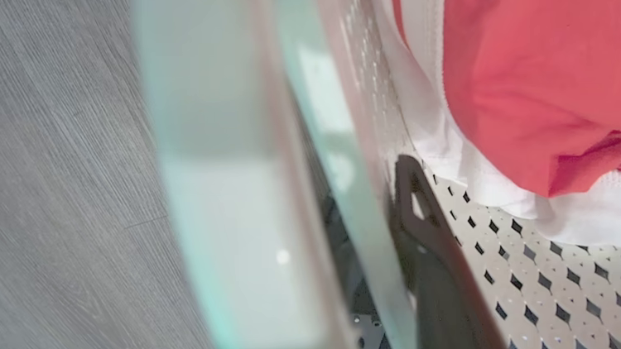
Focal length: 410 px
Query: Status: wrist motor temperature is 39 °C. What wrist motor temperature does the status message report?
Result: The reported wrist motor temperature is 39 °C.
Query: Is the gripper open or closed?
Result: It cannot be determined with certainty from this photo whether the gripper is open or closed.
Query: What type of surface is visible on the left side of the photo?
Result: A grey wood-grain floor.
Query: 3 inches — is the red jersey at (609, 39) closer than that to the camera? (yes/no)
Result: no
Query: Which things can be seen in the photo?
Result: The photo shows red and white fabric, a pale perforated basket, a dark gripper-like part, blurred pale green strips and a grey wood-grain floor.
